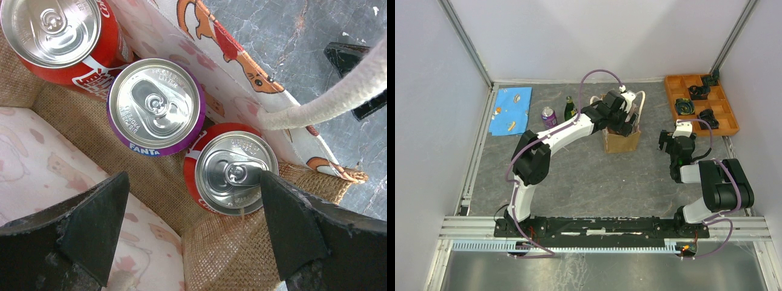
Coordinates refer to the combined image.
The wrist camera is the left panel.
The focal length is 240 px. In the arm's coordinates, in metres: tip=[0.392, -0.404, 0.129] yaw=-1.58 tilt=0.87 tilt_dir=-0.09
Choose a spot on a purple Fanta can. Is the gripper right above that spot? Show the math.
Purple Fanta can: pixel (155, 106)
Going straight down, the gripper lands at: (193, 175)
Offset right in the picture: about -0.023 m
Offset up in the picture: about 0.043 m
Picture right, in the arm's axes = (cos(yaw), sin(yaw)) = (cos(-1.58), sin(-1.58)) = (-0.009, -1.000)
Picture up, in the arm's axes = (-sin(yaw), cos(yaw)) = (1.000, -0.009)
Move = offset right * picture right + offset up * picture up = -0.023 * (-0.009, -1.000) + 0.043 * (1.000, -0.009) = (0.043, 0.023) m
Target = tip + move = (0.392, -0.404) + (0.043, 0.023) = (0.435, -0.381) m
Length of the move = sqrt(0.043^2 + 0.023^2) = 0.049 m
Lined up (within 0.02 m)? 0.049 >= 0.02, so no
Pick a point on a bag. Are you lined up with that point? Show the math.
Bag: pixel (151, 182)
Going straight down, the gripper lands at: (193, 175)
Offset right in the picture: about -0.037 m
Offset up in the picture: about -0.020 m
Picture right, in the arm's axes = (cos(yaw), sin(yaw)) = (cos(-1.58), sin(-1.58)) = (-0.009, -1.000)
Picture up, in the arm's axes = (-sin(yaw), cos(yaw)) = (1.000, -0.009)
Move = offset right * picture right + offset up * picture up = -0.037 * (-0.009, -1.000) + (-0.020) * (1.000, -0.009) = (-0.020, 0.037) m
Target = tip + move = (0.392, -0.404) + (-0.020, 0.037) = (0.372, -0.367) m
Length of the move = sqrt((-0.020)^2 + 0.037^2) = 0.042 m
Lined up (within 0.02 m)? 0.042 >= 0.02, so no
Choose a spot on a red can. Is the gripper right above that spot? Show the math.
Red can: pixel (57, 33)
Going straight down, the gripper lands at: (193, 175)
Offset right in the picture: about -0.078 m
Offset up in the picture: about 0.083 m
Picture right, in the arm's axes = (cos(yaw), sin(yaw)) = (cos(-1.58), sin(-1.58)) = (-0.009, -1.000)
Picture up, in the arm's axes = (-sin(yaw), cos(yaw)) = (1.000, -0.009)
Move = offset right * picture right + offset up * picture up = -0.078 * (-0.009, -1.000) + 0.083 * (1.000, -0.009) = (0.084, 0.077) m
Target = tip + move = (0.392, -0.404) + (0.084, 0.077) = (0.476, -0.327) m
Length of the move = sqrt(0.084^2 + 0.077^2) = 0.114 m
Lined up (within 0.02 m)? 0.114 >= 0.02, so no
